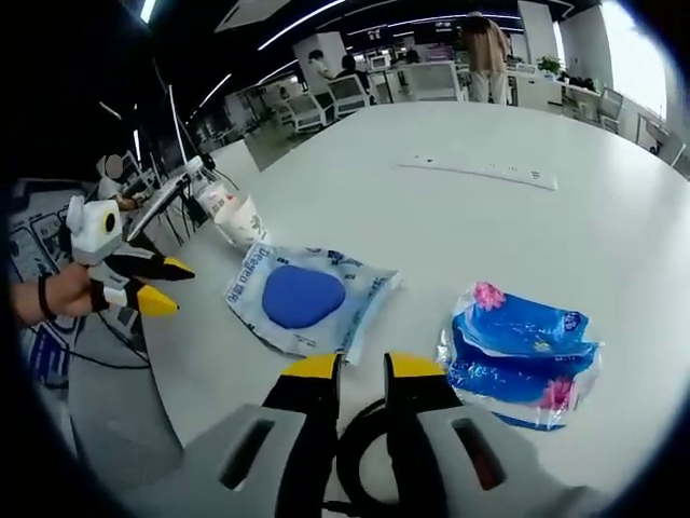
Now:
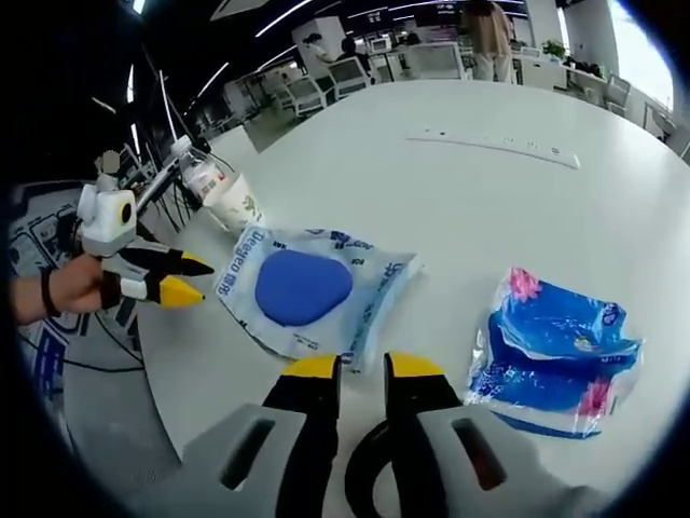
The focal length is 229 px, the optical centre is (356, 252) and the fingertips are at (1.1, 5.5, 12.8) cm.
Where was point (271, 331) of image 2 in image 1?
[275, 333]
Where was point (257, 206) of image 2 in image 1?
[262, 225]
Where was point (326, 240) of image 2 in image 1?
[323, 257]
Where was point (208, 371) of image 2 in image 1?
[216, 369]
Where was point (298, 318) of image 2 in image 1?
[298, 322]
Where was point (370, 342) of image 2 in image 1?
[357, 340]
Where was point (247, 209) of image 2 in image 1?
[254, 228]
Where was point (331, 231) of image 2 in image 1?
[328, 250]
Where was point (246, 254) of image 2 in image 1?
[253, 267]
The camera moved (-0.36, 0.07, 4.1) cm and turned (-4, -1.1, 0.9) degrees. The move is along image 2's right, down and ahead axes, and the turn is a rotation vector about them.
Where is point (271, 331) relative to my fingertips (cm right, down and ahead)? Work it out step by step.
Match in image 1: (275, 333)
Lens distortion: too large to triangulate
Depth: about 18.0 cm
Right of the camera: about -7.4 cm
Down from the camera: about 6.9 cm
Offset = (right, down, depth) - fingertips = (-7.4, 6.9, 18.0) - (1.1, 5.5, 12.8) = (-8.5, 1.4, 5.2) cm
Between the fingers? no
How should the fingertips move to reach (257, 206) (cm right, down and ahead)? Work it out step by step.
Match in image 1: (262, 225)
Lens distortion: small
Without the rotation = (262, 225) rotated by (4, 1.1, -0.9) degrees = (266, 210)
Parallax in x = 266 - 257 = 9 px, too small to triangulate
Depth: about 29.3 cm
Right of the camera: about -13.8 cm
Down from the camera: about -6.3 cm
Offset = (right, down, depth) - fingertips = (-13.8, -6.3, 29.3) - (1.1, 5.5, 12.8) = (-14.9, -11.8, 16.5) cm
Between the fingers? no
